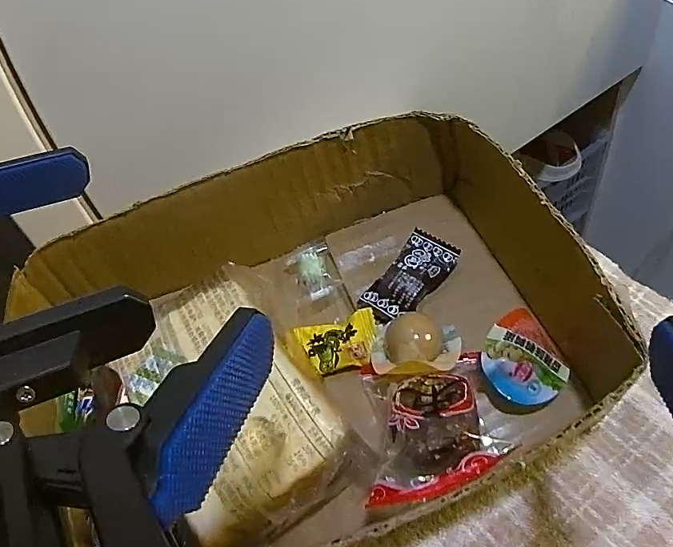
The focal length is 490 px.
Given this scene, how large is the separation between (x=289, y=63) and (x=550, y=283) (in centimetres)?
19.5

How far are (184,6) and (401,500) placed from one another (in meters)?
0.238

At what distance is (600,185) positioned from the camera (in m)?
0.729

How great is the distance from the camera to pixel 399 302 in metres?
0.235

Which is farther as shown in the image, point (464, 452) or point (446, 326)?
point (446, 326)

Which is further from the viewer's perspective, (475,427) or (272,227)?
(272,227)

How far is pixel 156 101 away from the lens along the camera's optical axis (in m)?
0.248

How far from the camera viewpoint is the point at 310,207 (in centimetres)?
26.6

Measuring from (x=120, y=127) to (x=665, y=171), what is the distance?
27.16 inches

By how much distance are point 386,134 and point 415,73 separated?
0.117 metres

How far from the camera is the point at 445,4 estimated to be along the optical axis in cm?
30.4

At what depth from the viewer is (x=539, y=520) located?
0.178 metres

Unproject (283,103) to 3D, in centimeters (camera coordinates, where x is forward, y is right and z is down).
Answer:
(29.6, -3.6, -10.4)

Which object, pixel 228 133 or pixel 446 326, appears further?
pixel 228 133

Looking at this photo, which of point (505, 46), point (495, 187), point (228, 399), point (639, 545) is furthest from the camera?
point (505, 46)

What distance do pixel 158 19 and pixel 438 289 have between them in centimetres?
19.9

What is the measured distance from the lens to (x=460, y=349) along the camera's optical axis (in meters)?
0.208

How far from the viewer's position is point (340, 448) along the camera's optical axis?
18.3 centimetres

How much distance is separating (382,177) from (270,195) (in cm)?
6.2

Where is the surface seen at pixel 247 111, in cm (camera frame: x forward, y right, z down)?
(28.5, -5.6, -9.4)

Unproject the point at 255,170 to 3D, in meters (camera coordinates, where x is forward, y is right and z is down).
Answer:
(0.243, -0.042, -0.050)

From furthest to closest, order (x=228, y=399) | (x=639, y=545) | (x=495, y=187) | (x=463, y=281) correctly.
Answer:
(x=463, y=281)
(x=495, y=187)
(x=639, y=545)
(x=228, y=399)

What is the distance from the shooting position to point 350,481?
7.81 inches
